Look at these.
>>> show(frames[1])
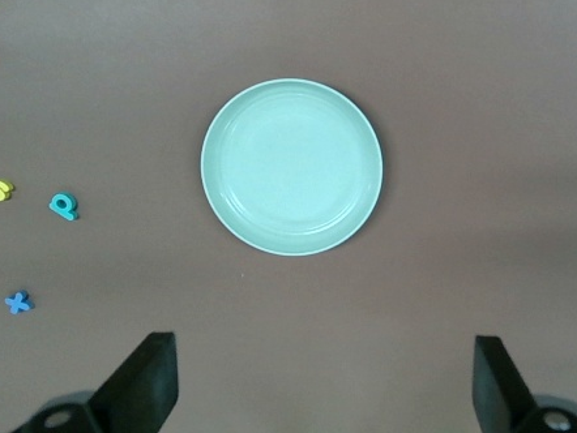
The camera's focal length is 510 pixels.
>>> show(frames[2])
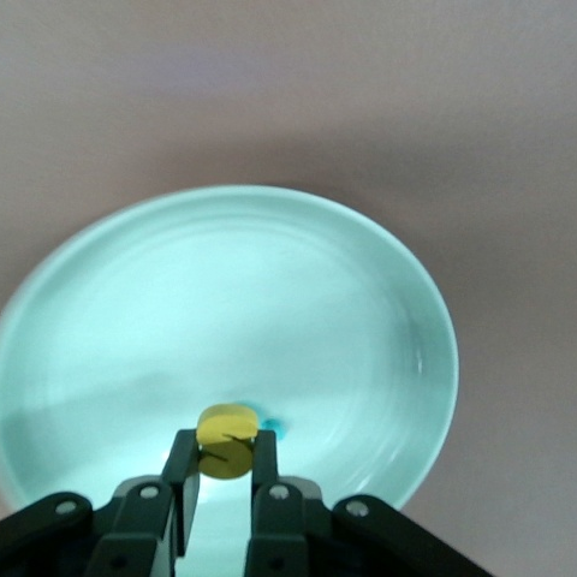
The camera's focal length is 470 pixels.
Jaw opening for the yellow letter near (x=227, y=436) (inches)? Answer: 0.7
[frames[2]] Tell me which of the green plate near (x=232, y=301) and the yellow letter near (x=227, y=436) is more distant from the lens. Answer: green plate
